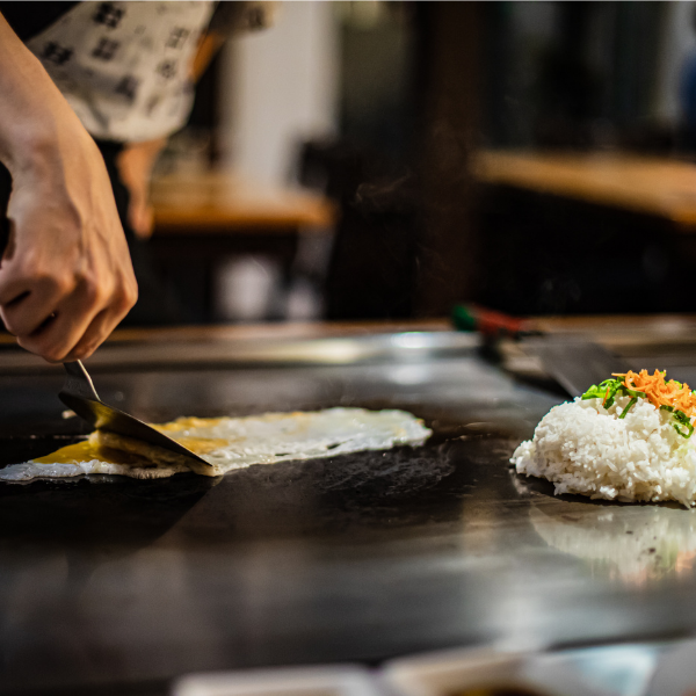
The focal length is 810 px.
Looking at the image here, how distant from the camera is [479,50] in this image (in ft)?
10.5

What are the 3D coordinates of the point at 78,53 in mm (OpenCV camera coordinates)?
(-406, -443, 1218)

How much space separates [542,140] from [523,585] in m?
5.98

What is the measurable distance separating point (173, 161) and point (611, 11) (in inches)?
205

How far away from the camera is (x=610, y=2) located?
7461 millimetres

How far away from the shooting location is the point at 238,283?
6168 mm

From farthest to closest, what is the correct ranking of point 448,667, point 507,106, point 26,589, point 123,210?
point 507,106
point 123,210
point 26,589
point 448,667

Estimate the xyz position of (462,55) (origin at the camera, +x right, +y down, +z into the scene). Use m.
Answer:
(0.45, -1.15, 3.18)

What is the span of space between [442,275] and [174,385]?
2.52 m

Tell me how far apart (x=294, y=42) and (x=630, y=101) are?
11.1 ft

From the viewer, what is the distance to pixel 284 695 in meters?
0.43

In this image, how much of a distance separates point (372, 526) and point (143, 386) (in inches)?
19.5

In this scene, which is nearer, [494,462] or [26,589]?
[26,589]

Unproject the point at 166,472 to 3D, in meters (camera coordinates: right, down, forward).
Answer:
(-0.17, 0.12, 0.75)

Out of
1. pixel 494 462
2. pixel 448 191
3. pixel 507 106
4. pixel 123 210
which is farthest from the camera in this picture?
pixel 507 106

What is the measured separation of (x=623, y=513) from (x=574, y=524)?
2.2 inches

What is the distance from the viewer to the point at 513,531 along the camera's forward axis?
0.65 meters

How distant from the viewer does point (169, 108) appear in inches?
56.1

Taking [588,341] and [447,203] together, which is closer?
[588,341]

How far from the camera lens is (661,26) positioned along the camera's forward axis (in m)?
7.36

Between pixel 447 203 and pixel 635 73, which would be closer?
pixel 447 203

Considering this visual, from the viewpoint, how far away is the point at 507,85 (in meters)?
7.09

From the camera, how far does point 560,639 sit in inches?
19.6
